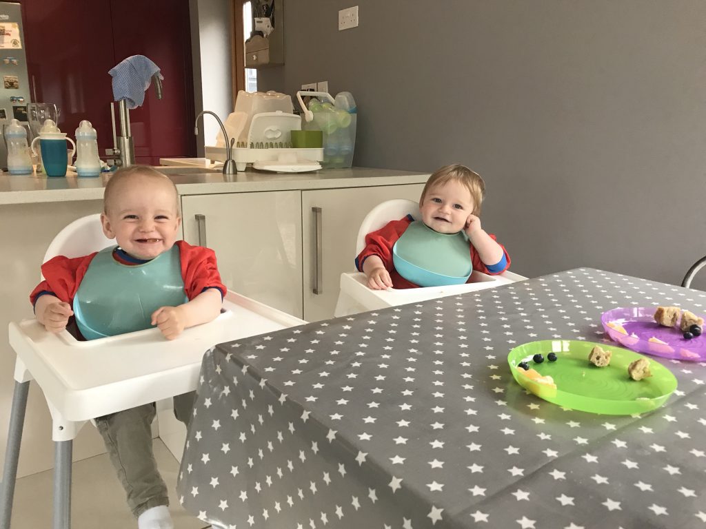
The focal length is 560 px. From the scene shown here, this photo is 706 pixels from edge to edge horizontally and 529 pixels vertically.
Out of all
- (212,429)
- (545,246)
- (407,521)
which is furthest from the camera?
(545,246)

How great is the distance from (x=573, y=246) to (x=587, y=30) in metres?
0.67

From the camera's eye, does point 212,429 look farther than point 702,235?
No

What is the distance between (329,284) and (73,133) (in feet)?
10.1

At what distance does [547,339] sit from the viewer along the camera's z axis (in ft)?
2.70

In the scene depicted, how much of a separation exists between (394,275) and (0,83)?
3.60 meters

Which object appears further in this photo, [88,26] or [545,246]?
[88,26]

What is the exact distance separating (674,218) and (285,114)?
1586 mm

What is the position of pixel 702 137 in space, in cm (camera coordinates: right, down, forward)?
(93, -34, 147)

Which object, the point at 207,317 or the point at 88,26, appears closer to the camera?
the point at 207,317

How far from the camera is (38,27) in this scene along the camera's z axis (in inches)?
153

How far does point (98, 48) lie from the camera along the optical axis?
4.13 metres

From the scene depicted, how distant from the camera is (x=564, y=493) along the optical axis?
0.46 meters

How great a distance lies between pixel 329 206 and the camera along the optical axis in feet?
6.92

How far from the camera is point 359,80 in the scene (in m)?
2.67

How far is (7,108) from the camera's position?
3836 mm

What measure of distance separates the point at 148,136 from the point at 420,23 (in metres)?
2.87

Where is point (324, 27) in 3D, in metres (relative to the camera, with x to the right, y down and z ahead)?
(-0.15, -1.20, 2.82)

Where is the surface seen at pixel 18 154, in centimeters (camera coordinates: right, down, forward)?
(-116, -38, 192)

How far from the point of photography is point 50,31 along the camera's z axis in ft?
12.9

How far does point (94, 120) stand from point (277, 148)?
2496mm

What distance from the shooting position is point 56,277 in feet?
3.70

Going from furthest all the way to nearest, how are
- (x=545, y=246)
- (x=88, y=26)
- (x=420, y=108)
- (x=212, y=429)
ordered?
(x=88, y=26) → (x=420, y=108) → (x=545, y=246) → (x=212, y=429)
